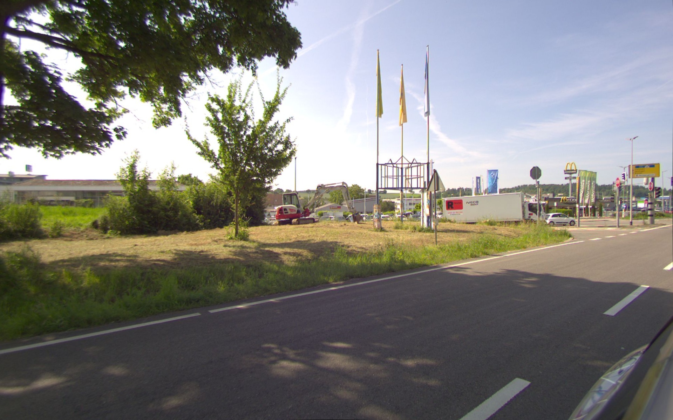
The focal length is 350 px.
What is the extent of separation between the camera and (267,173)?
14289 millimetres

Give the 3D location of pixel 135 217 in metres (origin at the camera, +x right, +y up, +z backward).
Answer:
(-11.36, -0.64, -20.10)

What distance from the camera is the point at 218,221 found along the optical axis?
2605 cm

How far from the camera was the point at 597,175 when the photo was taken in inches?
2807

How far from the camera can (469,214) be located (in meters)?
35.6

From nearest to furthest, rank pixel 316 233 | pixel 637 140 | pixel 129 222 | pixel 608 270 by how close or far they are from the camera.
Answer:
1. pixel 608 270
2. pixel 316 233
3. pixel 129 222
4. pixel 637 140

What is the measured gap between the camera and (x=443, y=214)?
1197 inches

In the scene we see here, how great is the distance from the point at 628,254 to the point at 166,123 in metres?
17.0

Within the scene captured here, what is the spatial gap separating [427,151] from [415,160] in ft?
4.36

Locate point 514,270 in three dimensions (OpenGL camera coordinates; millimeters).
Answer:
(4436, -1520, -8459)

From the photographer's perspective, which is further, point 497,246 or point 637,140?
point 637,140

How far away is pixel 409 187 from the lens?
883 inches

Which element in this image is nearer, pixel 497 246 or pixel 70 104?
pixel 70 104

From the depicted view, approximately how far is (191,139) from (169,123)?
1347 millimetres

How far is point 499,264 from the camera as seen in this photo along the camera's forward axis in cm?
950

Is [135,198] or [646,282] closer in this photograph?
[646,282]

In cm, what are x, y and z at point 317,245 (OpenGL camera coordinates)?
(-52, -141, -1274)

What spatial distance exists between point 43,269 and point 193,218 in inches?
673

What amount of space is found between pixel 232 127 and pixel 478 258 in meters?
10.1

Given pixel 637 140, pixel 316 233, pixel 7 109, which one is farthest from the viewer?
pixel 637 140

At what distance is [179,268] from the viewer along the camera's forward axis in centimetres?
808

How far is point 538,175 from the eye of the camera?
83.0 feet

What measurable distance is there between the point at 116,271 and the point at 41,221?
17121 mm
